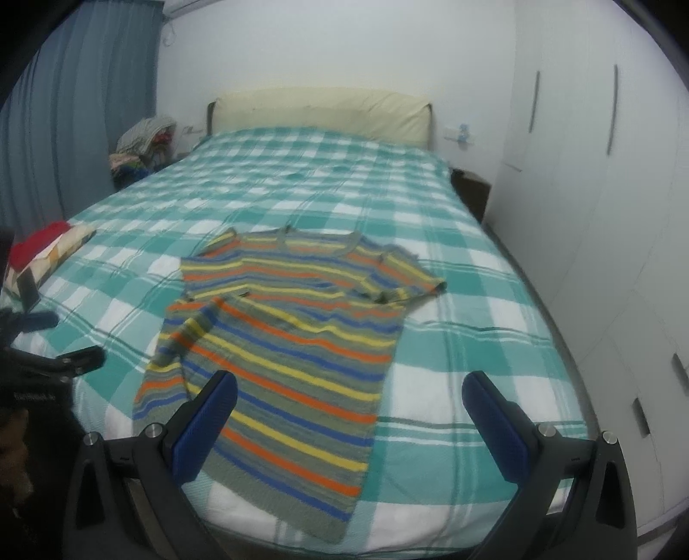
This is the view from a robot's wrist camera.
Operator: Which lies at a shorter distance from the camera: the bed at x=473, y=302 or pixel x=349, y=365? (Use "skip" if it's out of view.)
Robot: Pixel x=349, y=365
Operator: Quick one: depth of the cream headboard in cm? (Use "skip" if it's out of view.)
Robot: 143.0 centimetres
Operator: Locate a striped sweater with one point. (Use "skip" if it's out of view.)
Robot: x=301, y=345
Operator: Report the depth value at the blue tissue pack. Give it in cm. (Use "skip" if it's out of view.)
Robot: skip
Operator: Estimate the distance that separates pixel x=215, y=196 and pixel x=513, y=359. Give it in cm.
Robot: 93.5 centimetres
